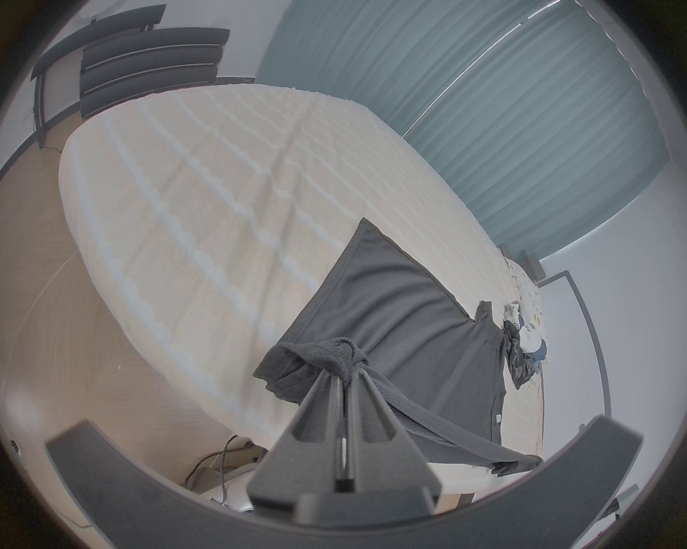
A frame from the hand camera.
- How far is the surface at (x=376, y=250) beyond the surface at (x=250, y=355) as seen from the camera in cm? Tell me briefly.
- By about 15.2 centimetres.
- Farther one, the surface at (x=497, y=384) or the surface at (x=187, y=242)? Tell me briefly.
- The surface at (x=497, y=384), I'd say.
- The surface at (x=243, y=285) is less than 8 centimetres from camera, true?
- no
- Length of the straight line joining the surface at (x=448, y=126) and the surface at (x=376, y=250) in cm? Tell me briefly.
- Around 150.0 centimetres, point to point.
